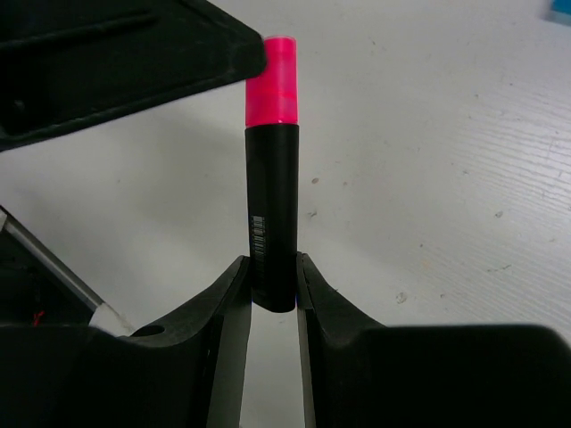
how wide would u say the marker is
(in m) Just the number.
0.019

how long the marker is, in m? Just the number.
0.104

